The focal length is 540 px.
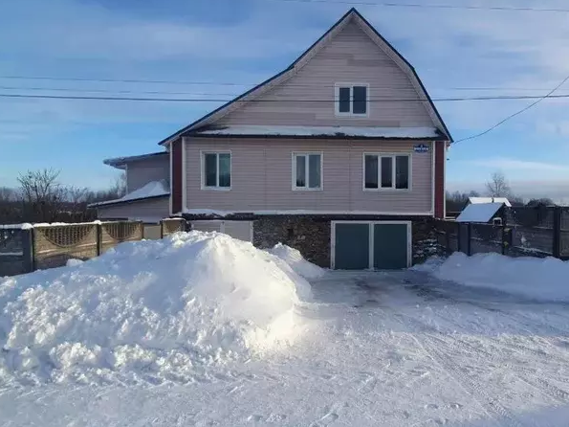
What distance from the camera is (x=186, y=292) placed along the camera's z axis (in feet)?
28.1

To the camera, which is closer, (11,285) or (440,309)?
(11,285)

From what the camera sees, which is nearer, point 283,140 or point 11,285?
point 11,285

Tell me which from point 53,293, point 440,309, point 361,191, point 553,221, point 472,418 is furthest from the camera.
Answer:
point 361,191

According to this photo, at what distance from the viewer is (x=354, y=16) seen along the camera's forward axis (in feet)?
71.9

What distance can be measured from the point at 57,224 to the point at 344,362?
9.78 m

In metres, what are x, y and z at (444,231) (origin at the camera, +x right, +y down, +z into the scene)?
(6.47, 0.72, 21.43)

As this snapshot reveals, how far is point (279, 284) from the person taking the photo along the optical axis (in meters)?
10.4

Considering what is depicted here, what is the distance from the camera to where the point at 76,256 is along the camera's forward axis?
14.5 meters

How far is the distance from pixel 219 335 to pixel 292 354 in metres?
1.05

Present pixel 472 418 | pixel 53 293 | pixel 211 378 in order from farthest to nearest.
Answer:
1. pixel 53 293
2. pixel 211 378
3. pixel 472 418

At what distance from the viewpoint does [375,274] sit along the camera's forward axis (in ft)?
62.8

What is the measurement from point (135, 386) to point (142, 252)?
13.4ft

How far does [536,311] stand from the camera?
9877 mm

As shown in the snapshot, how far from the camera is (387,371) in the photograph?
6.48 m

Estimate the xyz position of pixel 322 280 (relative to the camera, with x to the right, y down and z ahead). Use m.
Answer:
(1.21, 2.10, 16.87)

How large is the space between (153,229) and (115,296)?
11.3 meters

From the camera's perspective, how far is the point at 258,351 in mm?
7464

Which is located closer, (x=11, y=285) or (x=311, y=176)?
(x=11, y=285)

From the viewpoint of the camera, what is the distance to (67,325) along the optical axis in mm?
7700

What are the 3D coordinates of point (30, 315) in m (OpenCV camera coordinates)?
(-3.39, 1.38, 7.82)

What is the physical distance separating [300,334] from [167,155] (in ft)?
74.7

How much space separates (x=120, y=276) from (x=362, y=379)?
15.0ft
